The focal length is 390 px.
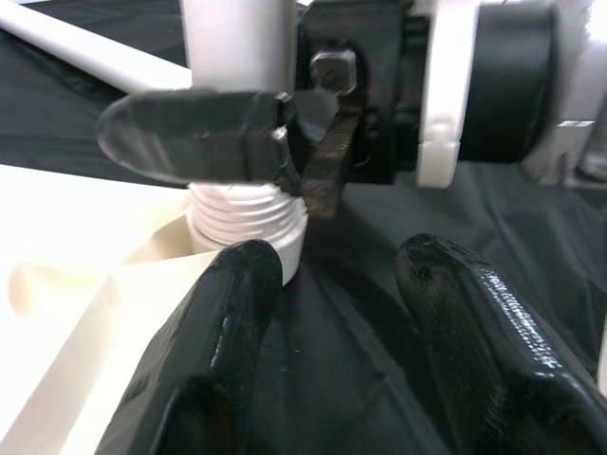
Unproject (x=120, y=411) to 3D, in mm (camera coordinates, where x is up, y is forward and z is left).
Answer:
(-28, 58, 28)

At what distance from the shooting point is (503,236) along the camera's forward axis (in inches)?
8.72

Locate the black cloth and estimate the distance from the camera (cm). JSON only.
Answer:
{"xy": [352, 312], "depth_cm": 17.5}

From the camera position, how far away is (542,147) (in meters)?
0.101

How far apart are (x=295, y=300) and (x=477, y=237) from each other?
0.375 ft

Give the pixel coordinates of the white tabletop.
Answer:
(85, 312)

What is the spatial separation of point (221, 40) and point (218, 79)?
1.0 centimetres

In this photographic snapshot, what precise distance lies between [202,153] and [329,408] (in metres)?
0.105

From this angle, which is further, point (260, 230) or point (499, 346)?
point (260, 230)

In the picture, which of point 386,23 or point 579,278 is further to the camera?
point 579,278

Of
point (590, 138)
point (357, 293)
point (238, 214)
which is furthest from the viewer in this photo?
point (357, 293)

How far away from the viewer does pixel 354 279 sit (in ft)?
0.614

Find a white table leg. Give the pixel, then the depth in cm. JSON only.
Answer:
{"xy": [237, 43], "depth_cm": 10.6}

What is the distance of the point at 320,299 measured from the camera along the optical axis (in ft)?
0.586

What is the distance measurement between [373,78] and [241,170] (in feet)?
0.138

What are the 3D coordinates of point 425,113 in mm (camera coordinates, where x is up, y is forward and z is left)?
(28, 95, -29)

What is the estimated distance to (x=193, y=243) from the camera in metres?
0.156

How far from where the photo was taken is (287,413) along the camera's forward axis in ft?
0.467

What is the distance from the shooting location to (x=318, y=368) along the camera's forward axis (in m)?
0.156

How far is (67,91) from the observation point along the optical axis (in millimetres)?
285
